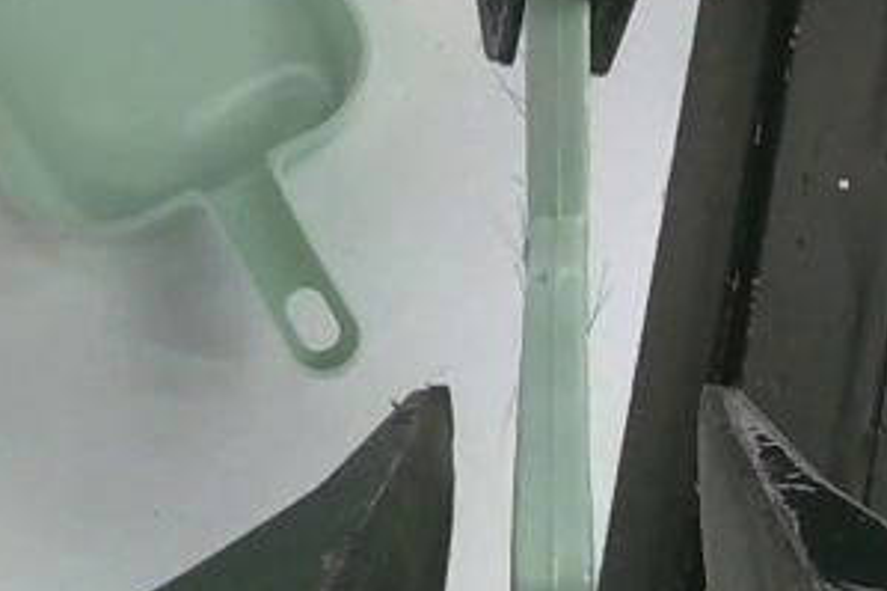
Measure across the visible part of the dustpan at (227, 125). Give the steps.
Actual size ~ 13.1 cm
Endpoints: (43, 218), (361, 59)
Size in the image = sqrt((361 - 43)**2 + (218 - 59)**2) = 356 px
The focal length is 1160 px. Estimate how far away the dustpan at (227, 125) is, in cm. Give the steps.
Distance = focal length * actual size / size in the image = 1160 * 13.1 / 356 = 42.7 cm
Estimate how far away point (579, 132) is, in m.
0.187
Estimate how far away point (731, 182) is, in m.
0.477
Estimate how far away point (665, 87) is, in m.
0.475
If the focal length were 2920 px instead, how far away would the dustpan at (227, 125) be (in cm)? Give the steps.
Distance = focal length * actual size / size in the image = 2920 * 13.1 / 356 = 107.4 cm
